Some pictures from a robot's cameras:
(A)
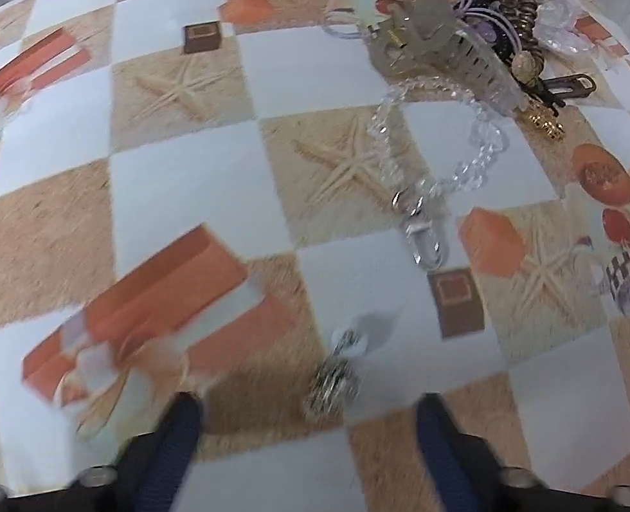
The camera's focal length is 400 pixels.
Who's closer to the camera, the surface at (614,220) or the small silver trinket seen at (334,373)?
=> The small silver trinket seen at (334,373) is closer.
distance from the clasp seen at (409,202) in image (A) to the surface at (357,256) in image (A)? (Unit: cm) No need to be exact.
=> Somewhere around 3 cm.
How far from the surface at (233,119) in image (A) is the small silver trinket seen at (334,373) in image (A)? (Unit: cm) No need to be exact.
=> Just about 11 cm.
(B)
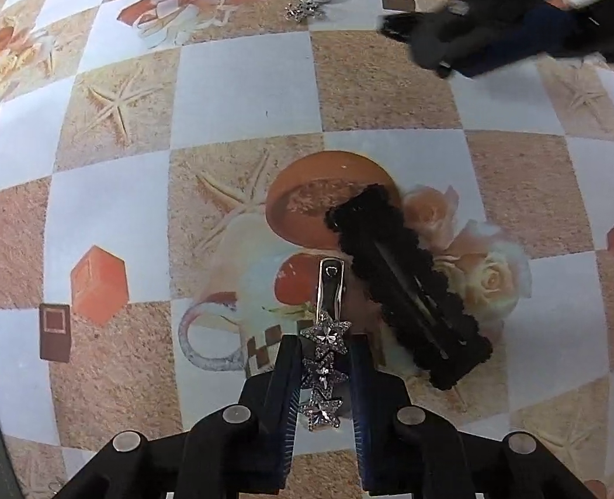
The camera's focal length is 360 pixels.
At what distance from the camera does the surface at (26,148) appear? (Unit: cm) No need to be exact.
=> Close to 15 cm.
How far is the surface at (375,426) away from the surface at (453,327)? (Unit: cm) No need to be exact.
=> It's about 6 cm.
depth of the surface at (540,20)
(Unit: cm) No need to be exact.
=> About 9 cm.
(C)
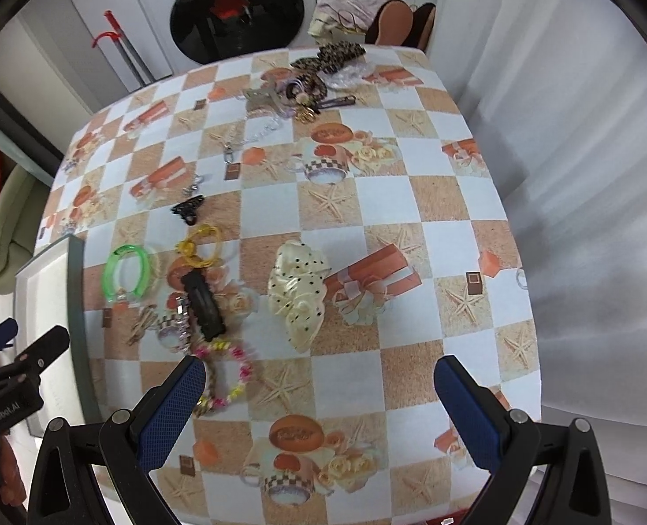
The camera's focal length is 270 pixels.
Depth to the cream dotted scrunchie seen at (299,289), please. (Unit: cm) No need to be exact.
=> Approximately 19 cm.
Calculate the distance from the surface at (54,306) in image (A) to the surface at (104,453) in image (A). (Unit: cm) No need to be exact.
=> I'd say 6 cm.
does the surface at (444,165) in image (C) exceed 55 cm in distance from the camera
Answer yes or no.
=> no
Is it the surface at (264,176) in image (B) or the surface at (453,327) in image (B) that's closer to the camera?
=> The surface at (453,327) in image (B) is the nearer one.
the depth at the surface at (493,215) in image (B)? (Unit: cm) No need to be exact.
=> Roughly 14 cm from the viewpoint.
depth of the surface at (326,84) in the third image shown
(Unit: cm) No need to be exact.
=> 34 cm from the camera.
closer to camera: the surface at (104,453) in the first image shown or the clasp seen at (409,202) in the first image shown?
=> Should be the surface at (104,453) in the first image shown.
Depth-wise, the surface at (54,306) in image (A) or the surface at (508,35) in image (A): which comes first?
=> The surface at (54,306) in image (A) is in front.
